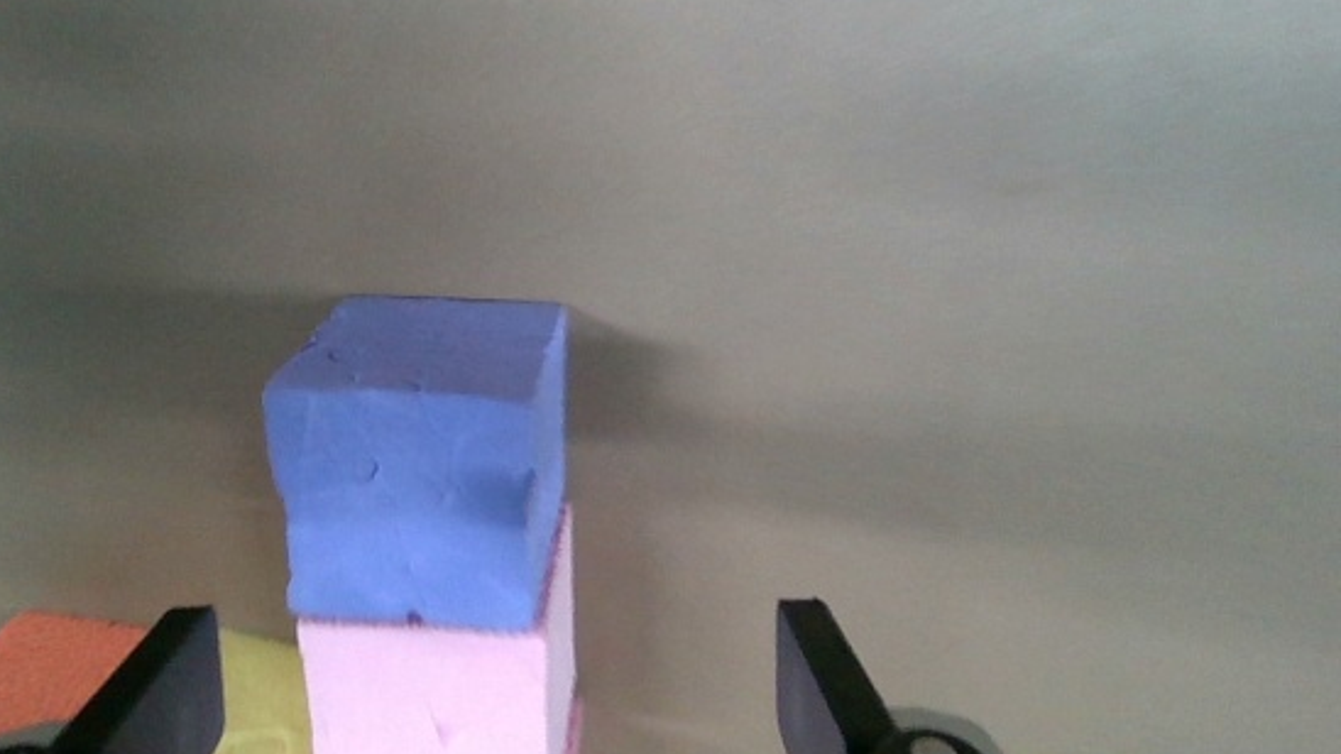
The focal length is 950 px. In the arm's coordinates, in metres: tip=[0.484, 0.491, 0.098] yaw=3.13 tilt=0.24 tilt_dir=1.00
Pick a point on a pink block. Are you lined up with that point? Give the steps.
Pink block: pixel (439, 694)
Going straight down, the gripper lands at: (540, 472)
Offset right in the image ≈ -0.024 m
Offset up in the image ≈ -0.059 m
Image right, in the arm's axes = (cos(yaw), sin(yaw)) = (cos(3.13), sin(3.13)) = (-1.000, 0.012)
Image up, in the arm's axes = (-sin(yaw), cos(yaw)) = (-0.012, -1.000)
Move = offset right × image right + offset up × image up = -0.024 × (-1.000, 0.012) + (-0.059) × (-0.012, -1.000) = (0.025, 0.059) m
New position = tip + move = (0.484, 0.491) + (0.025, 0.059) = (0.509, 0.550) m
Distance to move = √(0.025² + 0.059²) = 0.064 m
Lined up (within 0.02 m)? 0.064 ≥ 0.02, so no
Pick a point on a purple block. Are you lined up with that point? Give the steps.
Purple block: pixel (424, 451)
Going straight down, the gripper lands at: (540, 472)
Offset right in the image ≈ -0.024 m
Offset up in the image ≈ 0.007 m
Image right, in the arm's axes = (cos(yaw), sin(yaw)) = (cos(3.13), sin(3.13)) = (-1.000, 0.012)
Image up, in the arm's axes = (-sin(yaw), cos(yaw)) = (-0.012, -1.000)
Move = offset right × image right + offset up × image up = -0.024 × (-1.000, 0.012) + 0.007 × (-0.012, -1.000) = (0.024, -0.007) m
New position = tip + move = (0.484, 0.491) + (0.024, -0.007) = (0.508, 0.484) m
Distance to move = √(0.024² + (-0.007)²) = 0.025 m
Lined up (within 0.02 m)? 0.025 ≥ 0.02, so no
